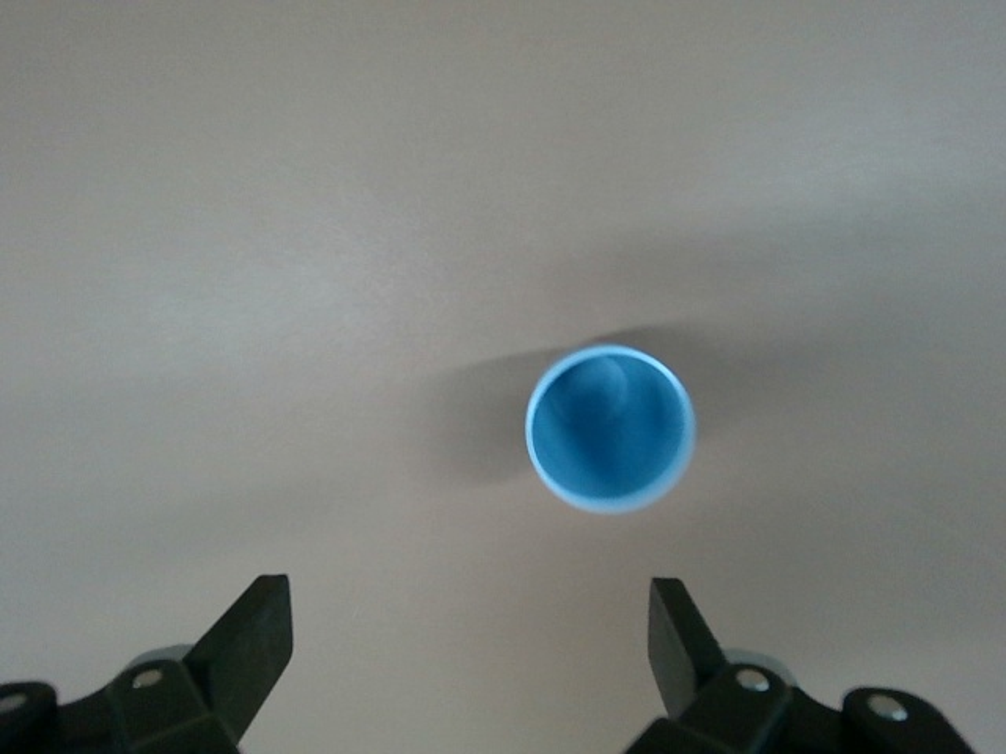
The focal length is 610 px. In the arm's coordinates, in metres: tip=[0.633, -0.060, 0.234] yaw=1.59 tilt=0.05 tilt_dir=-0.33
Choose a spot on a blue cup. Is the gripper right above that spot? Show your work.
Blue cup: at (610, 428)
Where the gripper would land: (498, 432)
Offset right in the picture ~ 0.071 m
Offset up in the picture ~ 0.004 m
Picture right, in the arm's axes = (cos(yaw), sin(yaw)) = (cos(1.59), sin(1.59)) = (-0.019, 1.000)
Picture up, in the arm's axes = (-sin(yaw), cos(yaw)) = (-1.000, -0.019)
Move = offset right * picture right + offset up * picture up = 0.071 * (-0.019, 1.000) + 0.004 * (-1.000, -0.019) = (-0.005, 0.071) m
New position = tip + move = (0.633, -0.060) + (-0.005, 0.071) = (0.628, 0.011) m
Length of the move = sqrt((-0.005)**2 + 0.071**2) = 0.071 m
Lined up (within 0.02 m)? 0.071 >= 0.02, so no
